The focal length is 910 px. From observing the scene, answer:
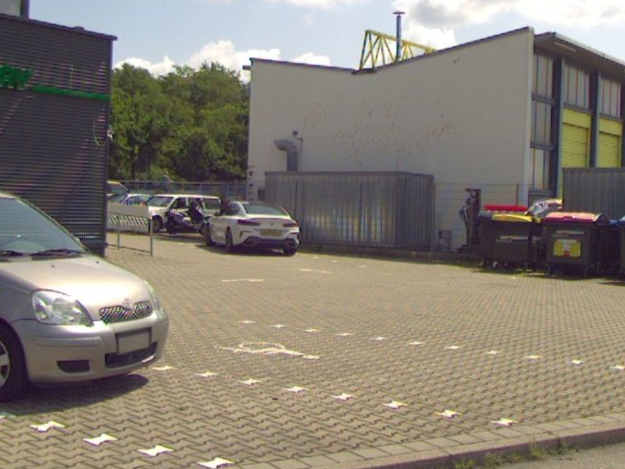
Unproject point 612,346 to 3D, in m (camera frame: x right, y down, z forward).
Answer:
(3.22, 1.15, 9.87)

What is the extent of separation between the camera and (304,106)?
3161 cm

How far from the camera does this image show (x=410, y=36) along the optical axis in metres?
32.3

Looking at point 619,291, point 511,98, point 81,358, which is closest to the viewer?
point 81,358

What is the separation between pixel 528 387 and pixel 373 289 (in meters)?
7.34

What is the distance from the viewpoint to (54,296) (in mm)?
6666

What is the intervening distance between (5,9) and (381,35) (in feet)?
50.4

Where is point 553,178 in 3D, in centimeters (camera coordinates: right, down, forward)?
(758, -171, 2885)

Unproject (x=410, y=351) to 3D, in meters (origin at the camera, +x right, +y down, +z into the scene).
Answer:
(0.97, 1.11, 9.05)

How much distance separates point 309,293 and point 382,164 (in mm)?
16396

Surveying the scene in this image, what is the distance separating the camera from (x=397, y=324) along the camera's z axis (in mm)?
10832

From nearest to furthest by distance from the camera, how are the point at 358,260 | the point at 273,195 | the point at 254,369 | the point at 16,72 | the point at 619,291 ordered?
the point at 254,369, the point at 619,291, the point at 16,72, the point at 358,260, the point at 273,195

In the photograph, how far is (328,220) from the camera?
2829cm

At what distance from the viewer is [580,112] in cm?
3081

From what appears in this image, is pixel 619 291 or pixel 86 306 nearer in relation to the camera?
pixel 86 306

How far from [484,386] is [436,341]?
6.55ft

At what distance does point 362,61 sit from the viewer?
30338mm

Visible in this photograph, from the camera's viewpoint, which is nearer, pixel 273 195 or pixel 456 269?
pixel 456 269

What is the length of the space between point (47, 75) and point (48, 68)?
123mm

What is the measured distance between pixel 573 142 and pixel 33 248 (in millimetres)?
26417

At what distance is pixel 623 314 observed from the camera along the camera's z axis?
13.1 m

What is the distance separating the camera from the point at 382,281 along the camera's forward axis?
16.2 meters
